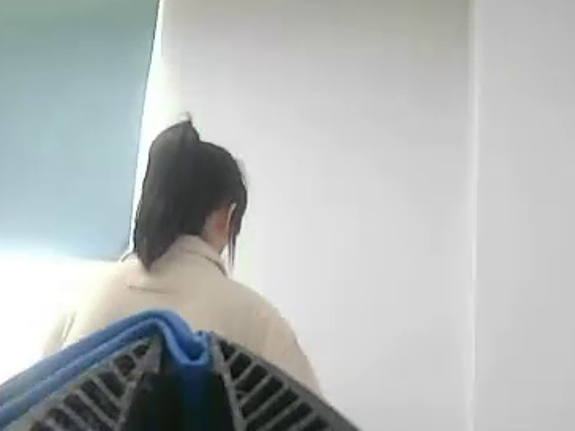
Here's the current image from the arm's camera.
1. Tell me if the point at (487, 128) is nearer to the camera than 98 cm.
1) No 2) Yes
1
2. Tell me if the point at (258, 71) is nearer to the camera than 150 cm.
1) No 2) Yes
1
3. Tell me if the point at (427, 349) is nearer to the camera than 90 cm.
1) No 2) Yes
1
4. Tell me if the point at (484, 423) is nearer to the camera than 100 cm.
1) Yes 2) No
2
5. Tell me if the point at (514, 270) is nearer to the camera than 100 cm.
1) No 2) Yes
1
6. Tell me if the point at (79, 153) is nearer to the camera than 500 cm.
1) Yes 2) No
1
